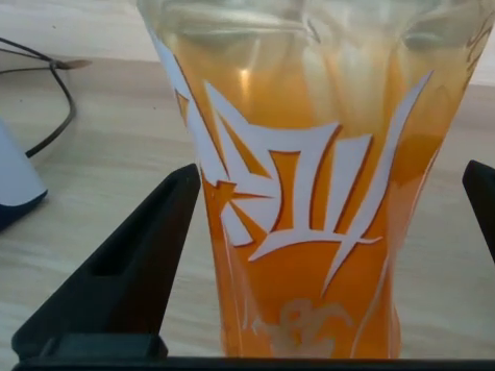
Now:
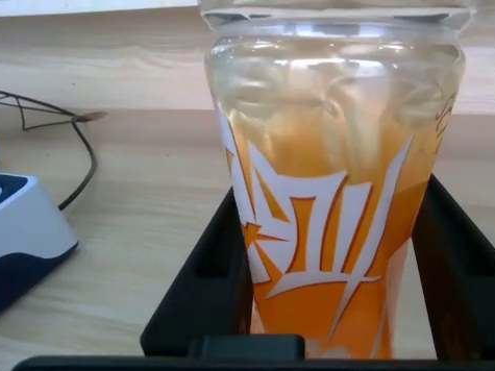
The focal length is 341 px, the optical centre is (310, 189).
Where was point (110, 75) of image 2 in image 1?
[95, 19]
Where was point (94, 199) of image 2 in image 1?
[70, 149]
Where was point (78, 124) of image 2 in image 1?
[58, 71]
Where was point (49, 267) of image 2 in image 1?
[12, 216]
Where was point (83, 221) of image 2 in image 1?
[57, 171]
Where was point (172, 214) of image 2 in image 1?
[157, 168]
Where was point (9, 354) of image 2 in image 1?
out of view
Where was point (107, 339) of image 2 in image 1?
hidden
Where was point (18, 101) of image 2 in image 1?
out of view
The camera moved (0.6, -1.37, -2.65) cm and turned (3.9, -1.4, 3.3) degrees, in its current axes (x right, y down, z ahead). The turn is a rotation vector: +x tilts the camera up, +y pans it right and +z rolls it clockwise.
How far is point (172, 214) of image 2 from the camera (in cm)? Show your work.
Match in image 1: (157, 168)
Lens distortion: small
With the camera's turn undone = (157, 168) rotated by (-3.9, 1.4, -3.3) degrees = (167, 200)
Disparity in y = 200 - 214 = -14 px
Pixels from centre = 200 - 189 = 11 px
Depth = (focal length * move down - pixels from centre * move ahead) / disparity = (341 * (-1.37) - 11 * (-2.65)) / (-14) = (-467.17 - (-29.15)) / (-14) = -438.02 / (-14) = 31.3 cm
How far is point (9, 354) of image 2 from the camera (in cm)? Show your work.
Match in image 1: out of view, so can't triangulate
Estimated depth ~ 20.2 cm
